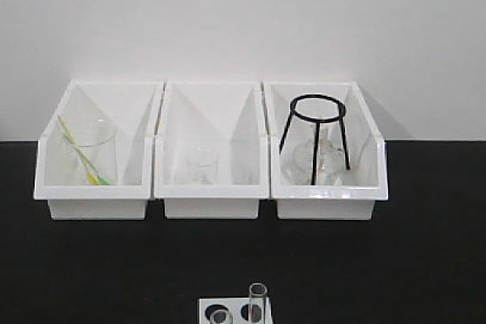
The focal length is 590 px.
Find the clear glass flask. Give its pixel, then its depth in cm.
(330, 150), 88.1 cm
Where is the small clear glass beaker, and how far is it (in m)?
(203, 162), 0.933 m
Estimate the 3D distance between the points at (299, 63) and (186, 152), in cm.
23.5
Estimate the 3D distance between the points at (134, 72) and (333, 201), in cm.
38.4
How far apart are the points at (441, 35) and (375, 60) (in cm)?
11.1
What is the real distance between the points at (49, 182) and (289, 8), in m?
0.44
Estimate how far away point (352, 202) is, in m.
0.79
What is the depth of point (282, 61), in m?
0.95
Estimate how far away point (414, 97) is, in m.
0.98
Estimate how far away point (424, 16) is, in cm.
92.6
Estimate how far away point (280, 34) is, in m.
0.94
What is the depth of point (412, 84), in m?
0.97
